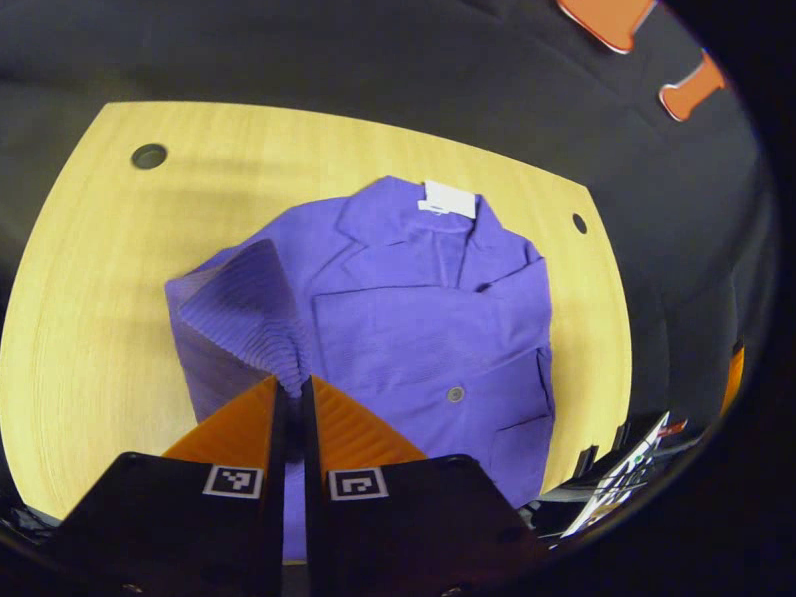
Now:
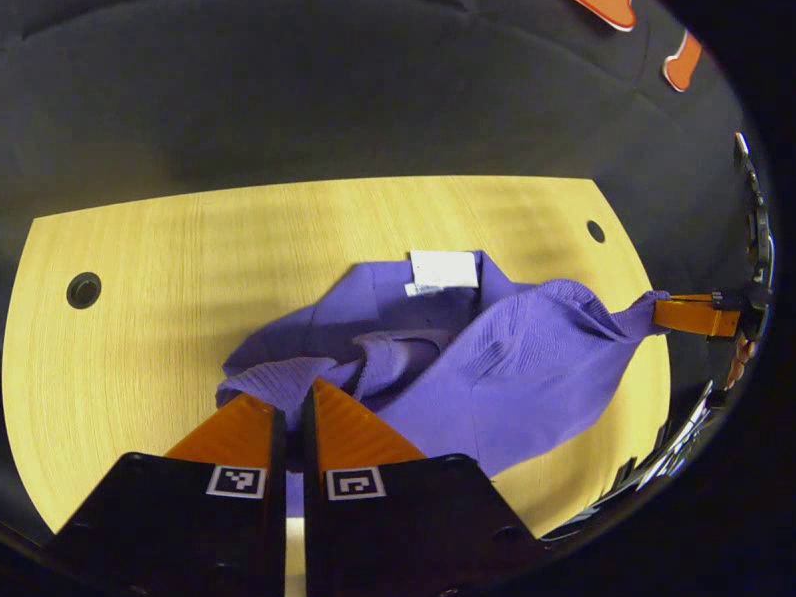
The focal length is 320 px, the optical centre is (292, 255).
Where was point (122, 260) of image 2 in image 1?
[190, 139]
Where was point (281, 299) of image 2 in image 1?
[321, 190]
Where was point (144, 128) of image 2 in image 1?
[266, 40]
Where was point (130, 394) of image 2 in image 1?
[175, 240]
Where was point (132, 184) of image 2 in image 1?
[222, 85]
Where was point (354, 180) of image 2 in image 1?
[388, 127]
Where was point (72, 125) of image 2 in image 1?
[215, 21]
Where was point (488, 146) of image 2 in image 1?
[494, 123]
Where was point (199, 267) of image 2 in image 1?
[260, 156]
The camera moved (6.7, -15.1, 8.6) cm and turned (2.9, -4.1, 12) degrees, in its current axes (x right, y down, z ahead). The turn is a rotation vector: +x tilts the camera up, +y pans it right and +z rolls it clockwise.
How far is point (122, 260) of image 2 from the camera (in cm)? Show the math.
Same point in image 1: (190, 139)
Lens distortion: too large to triangulate
Depth ~ 38.3 cm
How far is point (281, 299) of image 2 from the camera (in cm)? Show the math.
Same point in image 1: (321, 190)
Lens distortion: too large to triangulate
Depth ~ 35.9 cm
